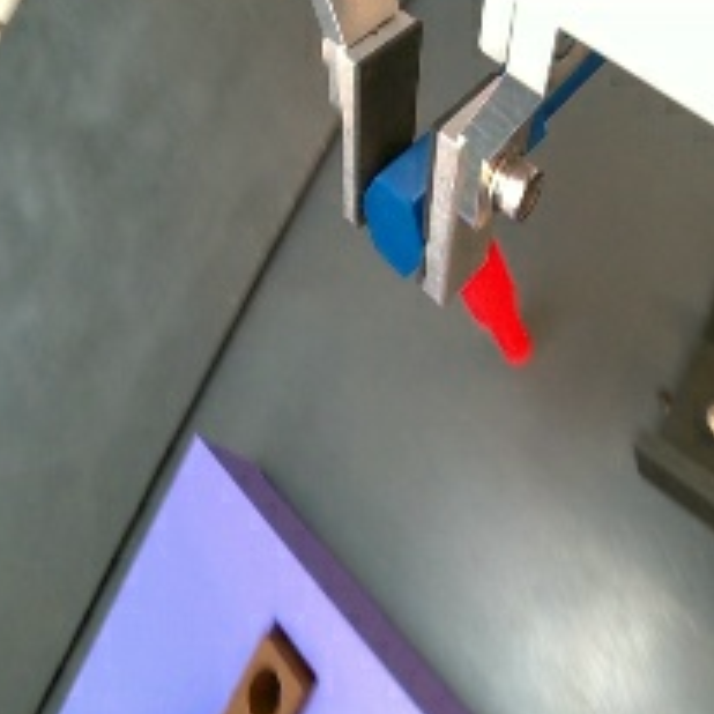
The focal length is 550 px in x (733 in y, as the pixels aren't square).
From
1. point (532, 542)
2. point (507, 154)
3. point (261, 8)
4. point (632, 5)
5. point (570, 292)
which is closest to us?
point (632, 5)

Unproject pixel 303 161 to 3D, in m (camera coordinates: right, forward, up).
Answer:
(-0.040, 0.407, 0.110)

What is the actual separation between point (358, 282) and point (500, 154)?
26.1 cm

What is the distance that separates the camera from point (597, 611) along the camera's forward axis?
0.823 feet

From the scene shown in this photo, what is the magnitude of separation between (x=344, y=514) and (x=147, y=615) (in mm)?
119

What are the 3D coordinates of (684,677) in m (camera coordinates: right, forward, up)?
(0.141, 0.228, -0.104)

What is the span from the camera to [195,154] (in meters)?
0.39

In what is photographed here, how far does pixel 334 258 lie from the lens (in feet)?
1.27

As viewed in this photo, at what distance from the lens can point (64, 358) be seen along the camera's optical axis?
1.265 feet

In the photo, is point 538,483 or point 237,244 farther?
point 237,244

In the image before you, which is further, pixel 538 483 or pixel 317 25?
pixel 317 25

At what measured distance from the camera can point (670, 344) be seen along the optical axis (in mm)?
264

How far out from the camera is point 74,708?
320 millimetres

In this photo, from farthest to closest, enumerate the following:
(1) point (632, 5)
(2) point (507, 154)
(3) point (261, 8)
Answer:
(3) point (261, 8)
(2) point (507, 154)
(1) point (632, 5)

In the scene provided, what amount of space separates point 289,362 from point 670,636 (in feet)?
0.83

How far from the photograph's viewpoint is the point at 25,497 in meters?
0.39

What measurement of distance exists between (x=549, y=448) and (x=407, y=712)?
4.77 inches

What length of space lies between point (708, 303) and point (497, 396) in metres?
0.11

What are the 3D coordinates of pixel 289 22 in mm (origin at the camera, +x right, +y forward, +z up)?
(-50, 396, 185)

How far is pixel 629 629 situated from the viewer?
0.24 metres

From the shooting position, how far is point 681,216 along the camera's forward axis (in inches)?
10.91

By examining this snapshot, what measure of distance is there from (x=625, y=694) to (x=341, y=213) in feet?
0.92

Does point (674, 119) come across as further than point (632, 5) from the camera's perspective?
Yes
